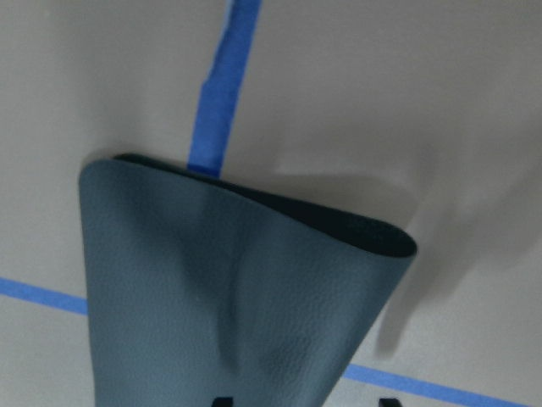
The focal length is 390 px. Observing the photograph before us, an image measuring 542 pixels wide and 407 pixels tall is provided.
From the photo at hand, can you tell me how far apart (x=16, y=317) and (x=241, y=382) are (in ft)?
0.327

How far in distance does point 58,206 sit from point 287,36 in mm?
93

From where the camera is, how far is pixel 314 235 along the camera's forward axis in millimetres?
113

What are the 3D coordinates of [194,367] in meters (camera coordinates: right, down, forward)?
(-0.031, 0.067, 0.158)

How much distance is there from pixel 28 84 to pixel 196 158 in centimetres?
5.0

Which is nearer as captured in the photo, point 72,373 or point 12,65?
point 12,65

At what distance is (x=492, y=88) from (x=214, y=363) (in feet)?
0.437

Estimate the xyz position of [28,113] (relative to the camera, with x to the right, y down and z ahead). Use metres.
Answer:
(-0.070, -0.026, 0.113)

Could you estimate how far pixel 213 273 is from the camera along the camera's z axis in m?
0.133

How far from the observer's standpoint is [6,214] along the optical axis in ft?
0.441

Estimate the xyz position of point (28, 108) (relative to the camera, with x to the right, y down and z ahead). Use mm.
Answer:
(-70, -27, 112)

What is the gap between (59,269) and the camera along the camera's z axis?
0.483 feet

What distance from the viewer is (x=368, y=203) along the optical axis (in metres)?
0.121

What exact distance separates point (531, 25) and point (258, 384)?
0.457ft

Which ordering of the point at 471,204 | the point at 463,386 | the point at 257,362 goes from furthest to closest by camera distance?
the point at 463,386 > the point at 257,362 > the point at 471,204

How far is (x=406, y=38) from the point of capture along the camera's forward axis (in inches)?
3.70

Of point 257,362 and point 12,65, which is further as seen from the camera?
point 257,362

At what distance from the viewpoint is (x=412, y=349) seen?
0.158 m

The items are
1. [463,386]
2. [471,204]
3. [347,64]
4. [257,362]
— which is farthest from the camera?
[463,386]

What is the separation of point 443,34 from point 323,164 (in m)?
0.044

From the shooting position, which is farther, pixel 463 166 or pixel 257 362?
pixel 257 362

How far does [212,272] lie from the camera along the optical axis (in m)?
0.132

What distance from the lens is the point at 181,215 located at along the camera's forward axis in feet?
0.401
